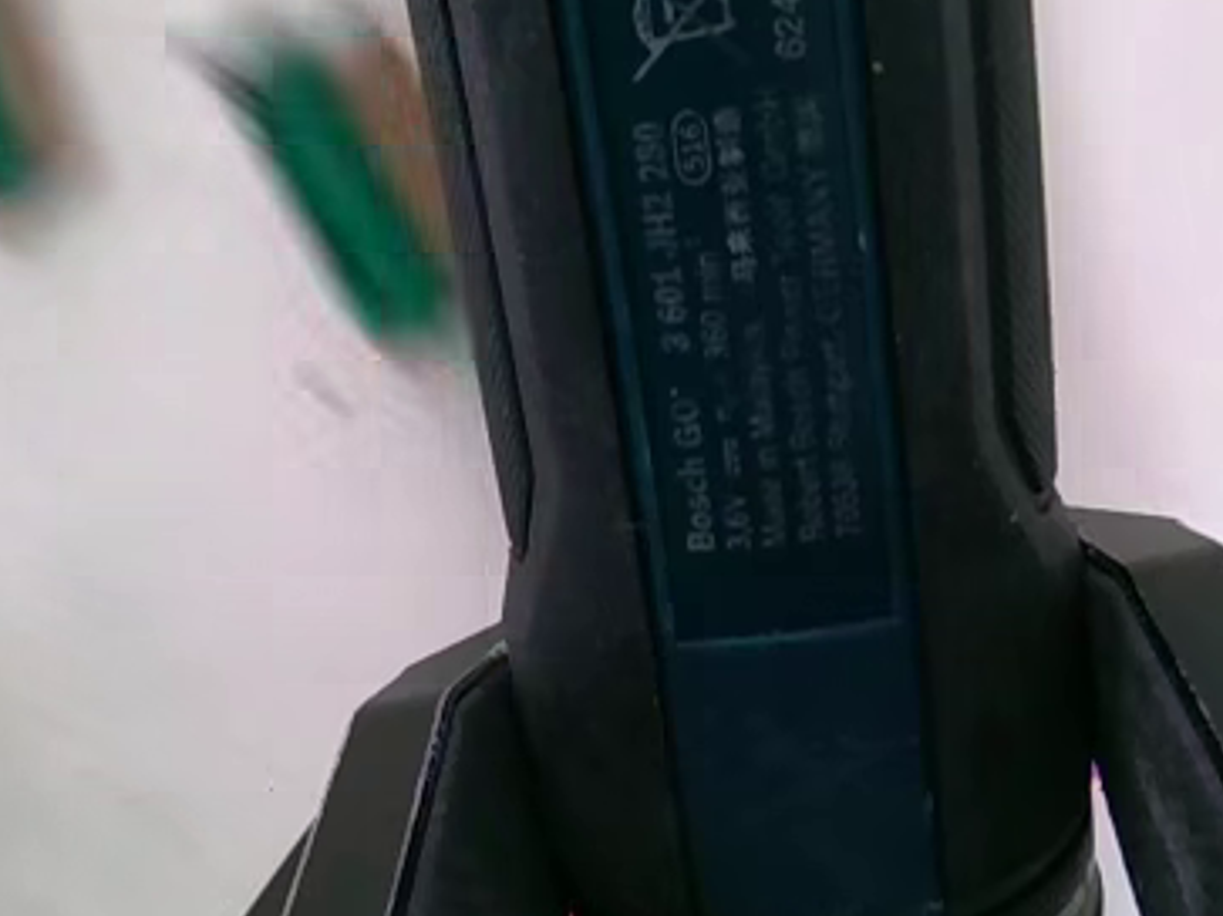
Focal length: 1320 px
1. Could the gripper sweep through the whole left half of the photo and hit the green terminal block at x=281, y=82?
yes
2. If the green terminal block at x=281, y=82 is the target, which direction of camera turn would worsen the aim, right or left?
right
